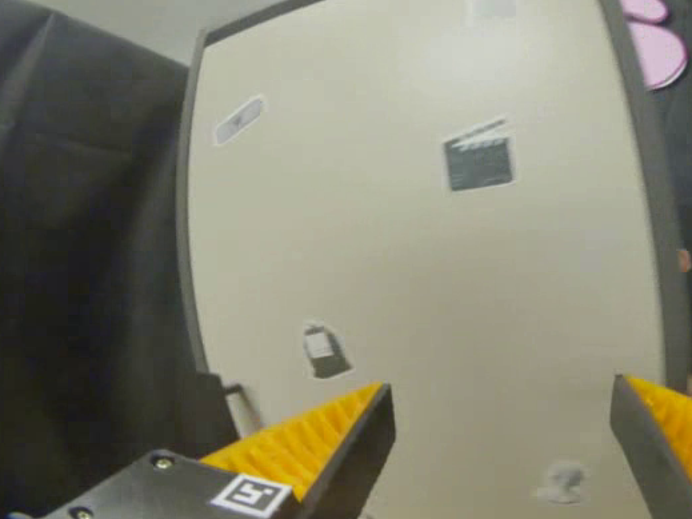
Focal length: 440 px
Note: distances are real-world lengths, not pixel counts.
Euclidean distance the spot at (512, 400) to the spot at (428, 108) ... 21 cm
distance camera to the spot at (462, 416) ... 25 cm
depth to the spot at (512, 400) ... 24 cm
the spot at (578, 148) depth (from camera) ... 21 cm
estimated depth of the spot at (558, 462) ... 22 cm
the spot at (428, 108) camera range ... 25 cm
